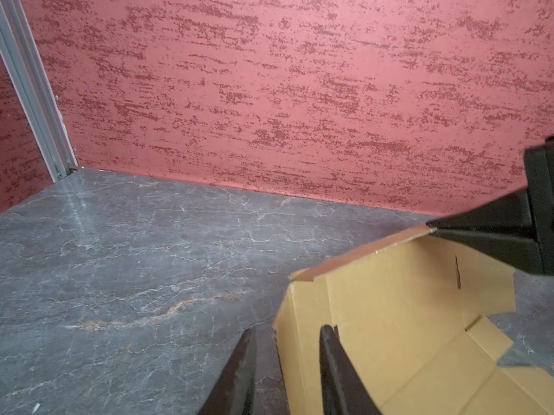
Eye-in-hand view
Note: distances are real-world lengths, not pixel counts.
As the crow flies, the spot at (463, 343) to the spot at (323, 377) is 245mm.
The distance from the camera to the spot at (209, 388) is 217mm.
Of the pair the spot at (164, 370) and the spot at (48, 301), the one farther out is the spot at (48, 301).
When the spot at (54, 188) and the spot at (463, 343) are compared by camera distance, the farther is the spot at (54, 188).
